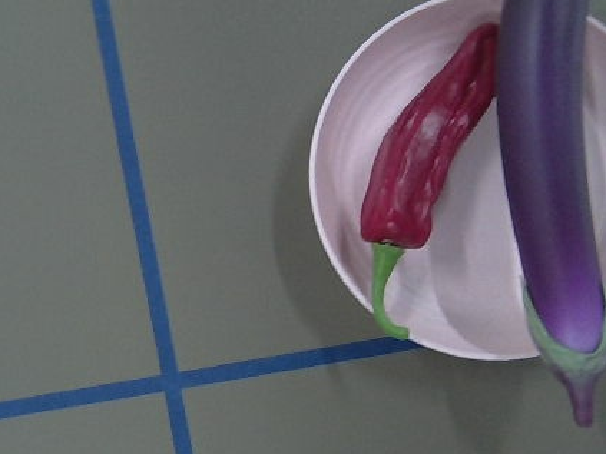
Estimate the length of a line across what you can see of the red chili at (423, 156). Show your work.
Actual span ≈ 15.6 cm
Edges: (372, 299), (468, 33)
Apparent span = √((468 − 372)² + (299 − 33)²) = 283 px
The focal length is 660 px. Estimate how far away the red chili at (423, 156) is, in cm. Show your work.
Depth = focal length × actual span / apparent span = 660 × 15.6 / 283 = 36.4 cm
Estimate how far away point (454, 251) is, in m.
0.37
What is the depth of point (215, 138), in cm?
37.9
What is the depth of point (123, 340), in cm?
38.2
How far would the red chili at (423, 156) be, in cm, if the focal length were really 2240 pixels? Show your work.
Depth = focal length × actual span / apparent span = 2240 × 15.6 / 283 = 123.5 cm
